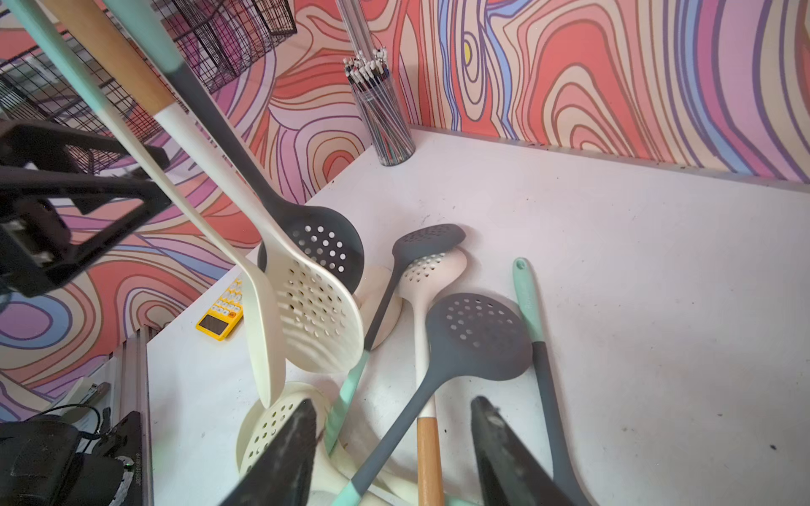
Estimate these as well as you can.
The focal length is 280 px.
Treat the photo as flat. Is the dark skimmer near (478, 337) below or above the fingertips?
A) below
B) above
B) above

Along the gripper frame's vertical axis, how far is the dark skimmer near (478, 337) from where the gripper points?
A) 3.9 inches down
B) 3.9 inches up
A) 3.9 inches down

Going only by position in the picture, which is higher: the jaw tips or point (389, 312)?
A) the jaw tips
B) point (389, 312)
B) point (389, 312)

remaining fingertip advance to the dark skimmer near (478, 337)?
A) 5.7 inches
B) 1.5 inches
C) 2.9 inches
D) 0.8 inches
A) 5.7 inches

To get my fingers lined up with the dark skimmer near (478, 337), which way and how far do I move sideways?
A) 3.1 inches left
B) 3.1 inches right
B) 3.1 inches right

